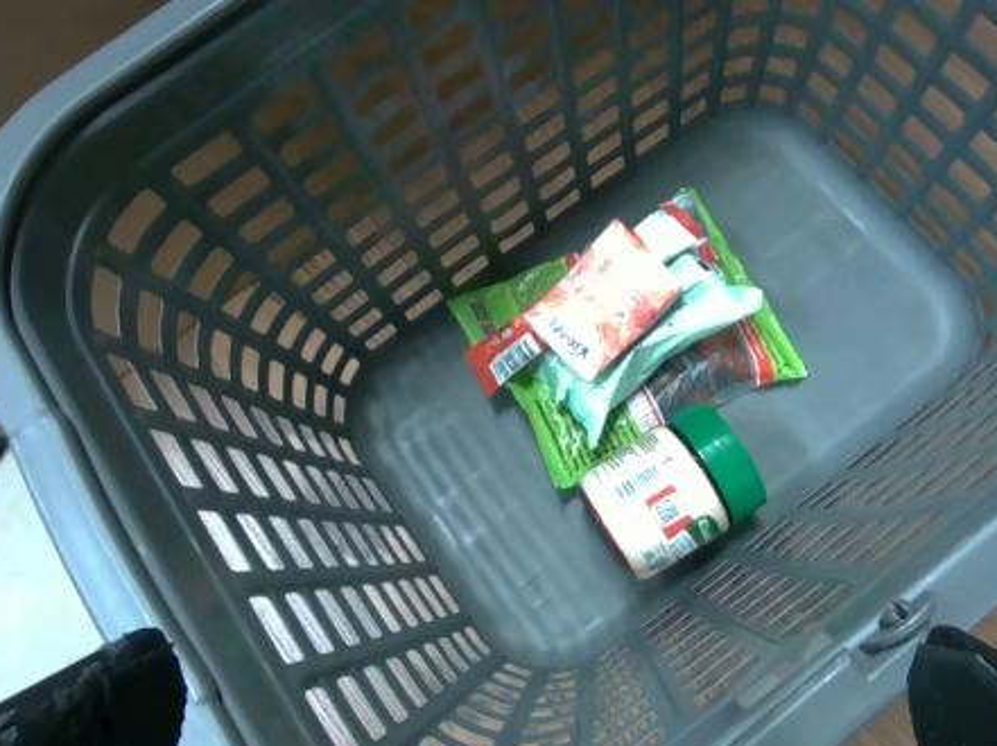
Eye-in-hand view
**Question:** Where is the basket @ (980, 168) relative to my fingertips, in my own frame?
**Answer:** 22.1 cm to the right, 1.8 cm up, 32.1 cm forward

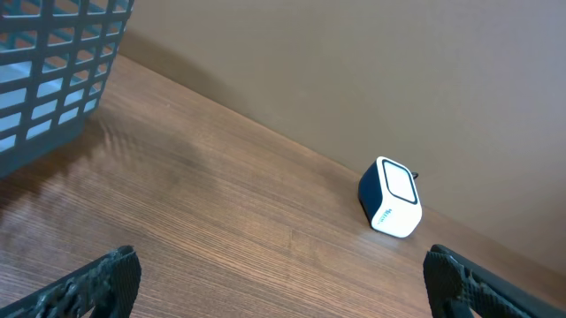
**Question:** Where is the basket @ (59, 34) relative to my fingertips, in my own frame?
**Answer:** 16.2 cm to the left, 6.4 cm up, 15.4 cm forward

